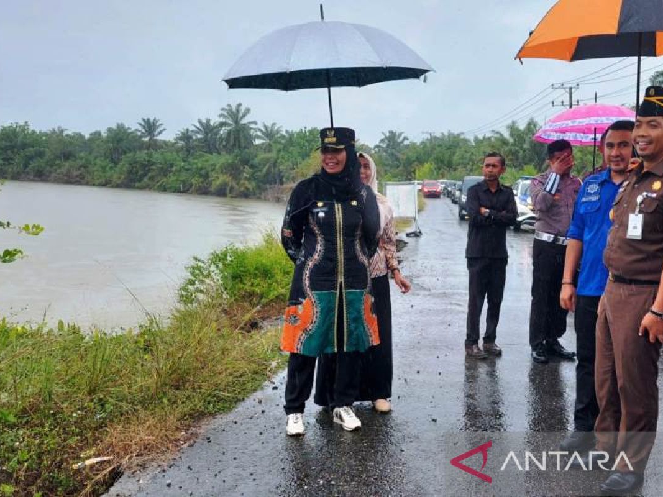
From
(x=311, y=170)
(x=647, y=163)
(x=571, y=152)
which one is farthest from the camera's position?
(x=311, y=170)

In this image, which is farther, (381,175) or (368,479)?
(381,175)

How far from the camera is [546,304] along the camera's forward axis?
525cm

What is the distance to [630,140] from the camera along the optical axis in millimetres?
3614

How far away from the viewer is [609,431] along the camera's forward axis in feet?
10.5

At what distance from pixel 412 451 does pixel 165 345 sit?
7.17ft

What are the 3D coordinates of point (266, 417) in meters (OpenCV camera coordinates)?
(-0.45, 1.16, 4.18)

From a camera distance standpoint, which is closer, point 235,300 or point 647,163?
point 647,163

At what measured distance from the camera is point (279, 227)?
23811 millimetres

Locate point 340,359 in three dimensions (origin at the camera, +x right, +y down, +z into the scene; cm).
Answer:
(6, 73, 398)

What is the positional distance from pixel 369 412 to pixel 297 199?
5.20ft

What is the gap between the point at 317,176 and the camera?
12.7 feet

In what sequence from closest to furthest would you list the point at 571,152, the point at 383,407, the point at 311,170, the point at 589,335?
the point at 589,335 → the point at 383,407 → the point at 571,152 → the point at 311,170

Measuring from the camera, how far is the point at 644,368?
2.92 meters

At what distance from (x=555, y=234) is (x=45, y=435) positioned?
4071 millimetres

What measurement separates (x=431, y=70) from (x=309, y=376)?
7.39 ft

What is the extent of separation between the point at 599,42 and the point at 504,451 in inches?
128

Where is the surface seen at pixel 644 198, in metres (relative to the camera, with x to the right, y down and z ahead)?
(1.51, -0.24, 2.92)

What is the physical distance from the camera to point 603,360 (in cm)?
314

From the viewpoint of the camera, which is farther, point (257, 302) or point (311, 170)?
point (311, 170)

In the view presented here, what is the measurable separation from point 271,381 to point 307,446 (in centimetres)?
125

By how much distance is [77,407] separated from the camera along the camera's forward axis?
3903mm

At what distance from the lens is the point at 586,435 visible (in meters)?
3.52
